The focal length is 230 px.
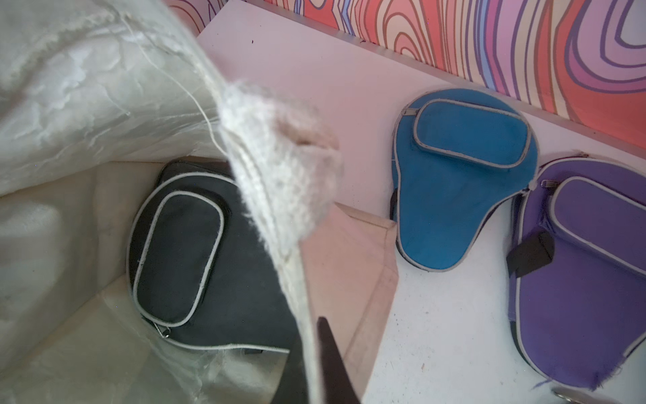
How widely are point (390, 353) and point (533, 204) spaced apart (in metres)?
0.279

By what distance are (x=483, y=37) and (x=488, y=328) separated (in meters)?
0.417

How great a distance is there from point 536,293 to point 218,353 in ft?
1.349

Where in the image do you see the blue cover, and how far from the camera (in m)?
[462, 181], 0.328 m

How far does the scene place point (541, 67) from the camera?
0.359m

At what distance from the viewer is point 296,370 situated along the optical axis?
0.218 ft

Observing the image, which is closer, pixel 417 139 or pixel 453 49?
pixel 417 139

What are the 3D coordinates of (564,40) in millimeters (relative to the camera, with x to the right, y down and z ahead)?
(360, -214, 322)

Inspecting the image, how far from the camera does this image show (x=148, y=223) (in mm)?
263

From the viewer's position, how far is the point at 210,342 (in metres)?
0.254

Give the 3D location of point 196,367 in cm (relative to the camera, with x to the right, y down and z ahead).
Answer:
(-14.0, 18.7, 27.3)

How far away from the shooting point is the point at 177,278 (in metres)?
0.258

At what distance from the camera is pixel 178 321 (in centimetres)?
25.5

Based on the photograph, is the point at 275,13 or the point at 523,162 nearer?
the point at 523,162

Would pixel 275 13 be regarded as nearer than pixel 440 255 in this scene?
No

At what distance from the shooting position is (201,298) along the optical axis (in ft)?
0.840

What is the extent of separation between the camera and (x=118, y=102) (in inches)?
4.89

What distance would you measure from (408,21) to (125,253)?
1.848 feet
